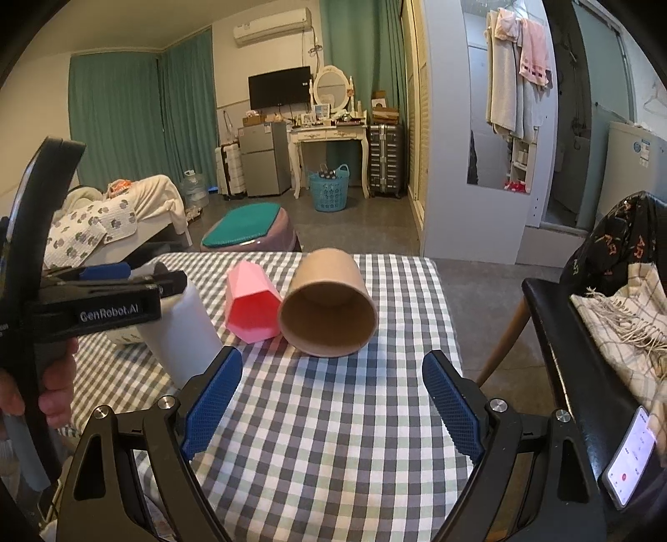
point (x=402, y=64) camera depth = 181 centimeters
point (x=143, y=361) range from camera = 24 centimeters
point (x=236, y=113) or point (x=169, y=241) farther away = Point (x=236, y=113)
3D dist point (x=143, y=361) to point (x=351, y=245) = 139 centimeters
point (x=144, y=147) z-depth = 234 centimeters
